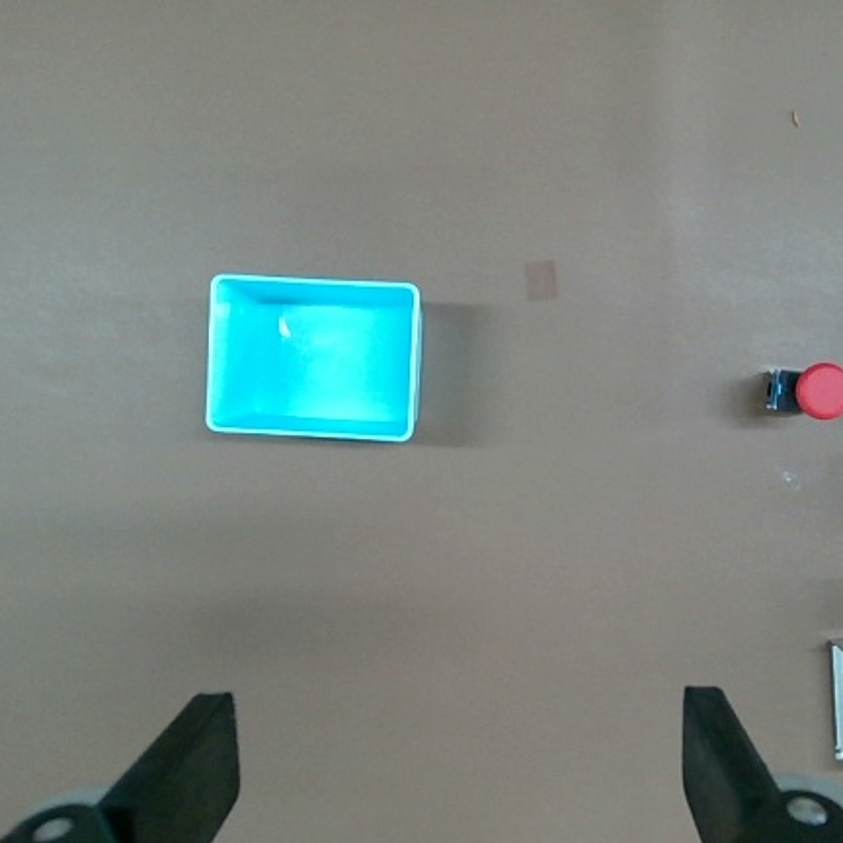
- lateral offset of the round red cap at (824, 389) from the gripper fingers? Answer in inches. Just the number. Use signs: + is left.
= -8.7
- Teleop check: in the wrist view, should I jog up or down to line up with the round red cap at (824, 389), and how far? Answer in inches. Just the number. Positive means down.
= -2.1
